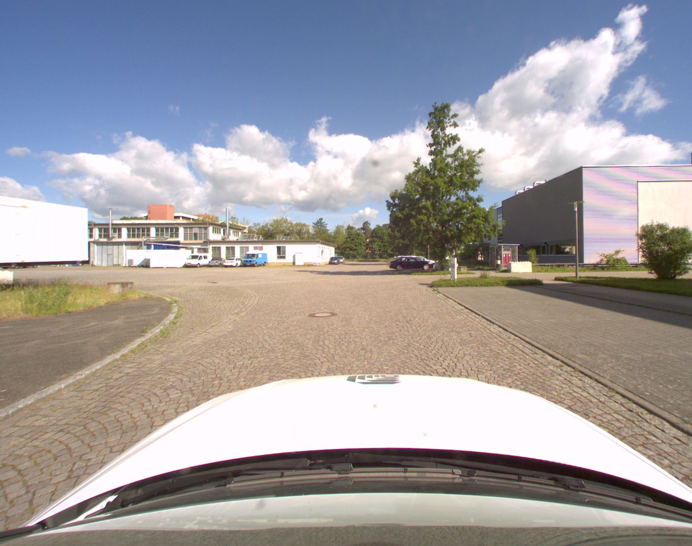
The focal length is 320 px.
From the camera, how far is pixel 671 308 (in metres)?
7.65

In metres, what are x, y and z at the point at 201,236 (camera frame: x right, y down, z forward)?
(-24.65, -6.35, 56.73)

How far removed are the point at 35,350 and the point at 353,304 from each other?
7.13m

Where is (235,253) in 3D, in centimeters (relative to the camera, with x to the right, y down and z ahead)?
(-1850, -341, 5573)

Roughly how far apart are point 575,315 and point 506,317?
167cm

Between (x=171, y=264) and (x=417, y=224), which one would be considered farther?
(x=171, y=264)

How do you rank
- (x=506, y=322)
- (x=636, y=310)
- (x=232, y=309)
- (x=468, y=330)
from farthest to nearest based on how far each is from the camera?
(x=232, y=309) > (x=636, y=310) > (x=506, y=322) > (x=468, y=330)

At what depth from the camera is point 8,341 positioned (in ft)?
20.7

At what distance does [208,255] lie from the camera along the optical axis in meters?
52.4

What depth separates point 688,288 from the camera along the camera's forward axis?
10833 millimetres

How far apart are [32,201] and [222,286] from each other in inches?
343

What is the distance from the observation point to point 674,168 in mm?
24142

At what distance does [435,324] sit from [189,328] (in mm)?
5506

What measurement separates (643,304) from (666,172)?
25992 mm

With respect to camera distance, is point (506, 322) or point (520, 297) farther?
point (520, 297)

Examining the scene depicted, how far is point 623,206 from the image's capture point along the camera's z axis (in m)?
24.7

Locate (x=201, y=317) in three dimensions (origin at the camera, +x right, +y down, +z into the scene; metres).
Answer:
(-3.84, 1.15, 9.01)

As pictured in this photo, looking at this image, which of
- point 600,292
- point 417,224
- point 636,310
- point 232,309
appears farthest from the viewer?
point 417,224

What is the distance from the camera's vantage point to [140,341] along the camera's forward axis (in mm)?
6102

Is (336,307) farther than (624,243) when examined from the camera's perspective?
No

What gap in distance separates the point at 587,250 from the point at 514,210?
14315 millimetres

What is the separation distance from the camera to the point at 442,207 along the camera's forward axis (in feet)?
75.0

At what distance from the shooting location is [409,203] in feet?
81.6
